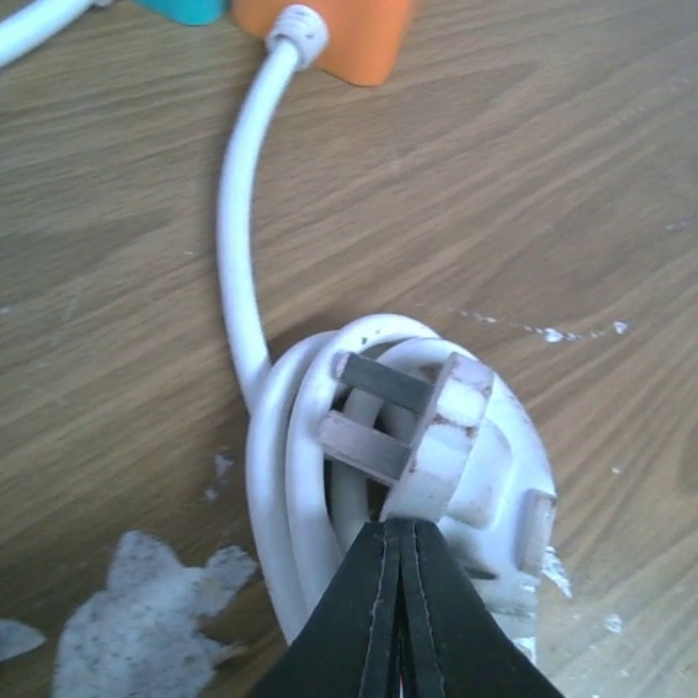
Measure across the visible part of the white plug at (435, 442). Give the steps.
Real size ≈ 5.1 cm
Edge pixels: (345, 357), (546, 546)
Size in the image = √((546 − 345)² + (546 − 357)²) = 276 px
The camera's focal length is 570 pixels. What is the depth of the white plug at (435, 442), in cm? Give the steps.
Depth = focal length × real size / size in the image = 570 × 5.1 / 276 = 10.5 cm
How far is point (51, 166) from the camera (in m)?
0.131
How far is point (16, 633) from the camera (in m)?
0.098
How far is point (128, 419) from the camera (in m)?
0.116
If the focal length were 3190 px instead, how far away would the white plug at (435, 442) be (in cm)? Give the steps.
Depth = focal length × real size / size in the image = 3190 × 5.1 / 276 = 58.9 cm
